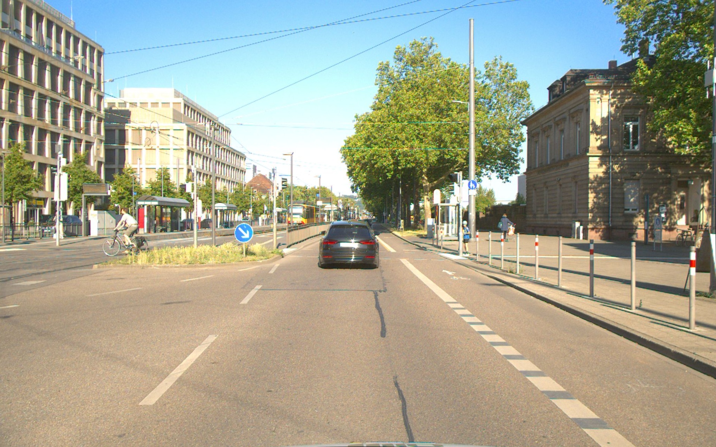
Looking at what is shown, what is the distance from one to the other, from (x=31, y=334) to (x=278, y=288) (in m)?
5.94

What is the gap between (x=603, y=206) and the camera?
3900cm

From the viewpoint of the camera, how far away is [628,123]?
43.7 m

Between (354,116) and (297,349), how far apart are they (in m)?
60.0

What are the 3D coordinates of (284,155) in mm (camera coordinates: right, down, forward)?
(-4205, -3242, 31981)

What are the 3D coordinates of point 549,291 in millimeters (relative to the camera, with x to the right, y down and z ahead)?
(3970, 1466, 12902)

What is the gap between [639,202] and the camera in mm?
39219

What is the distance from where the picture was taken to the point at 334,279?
15.3 meters

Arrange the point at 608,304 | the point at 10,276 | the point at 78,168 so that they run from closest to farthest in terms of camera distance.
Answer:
the point at 608,304
the point at 10,276
the point at 78,168

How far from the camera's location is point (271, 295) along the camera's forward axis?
12250 millimetres

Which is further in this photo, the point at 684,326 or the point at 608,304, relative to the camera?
the point at 608,304

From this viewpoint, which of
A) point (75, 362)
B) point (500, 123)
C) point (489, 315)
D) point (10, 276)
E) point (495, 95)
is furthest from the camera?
point (495, 95)

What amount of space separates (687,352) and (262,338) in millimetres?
5133

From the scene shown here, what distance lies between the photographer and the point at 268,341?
7613 mm

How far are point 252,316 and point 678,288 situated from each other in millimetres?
9111

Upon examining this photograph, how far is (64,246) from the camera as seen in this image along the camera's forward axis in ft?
103

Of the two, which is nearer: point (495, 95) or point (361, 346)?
point (361, 346)

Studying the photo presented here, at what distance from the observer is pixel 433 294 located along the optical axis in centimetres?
1275

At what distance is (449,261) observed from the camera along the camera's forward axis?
22.9 meters

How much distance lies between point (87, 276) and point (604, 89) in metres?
34.0

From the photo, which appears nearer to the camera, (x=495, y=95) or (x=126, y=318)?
(x=126, y=318)

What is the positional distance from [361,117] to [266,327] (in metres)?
58.9

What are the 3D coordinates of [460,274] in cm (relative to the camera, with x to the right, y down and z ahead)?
(278, 150, 1728)
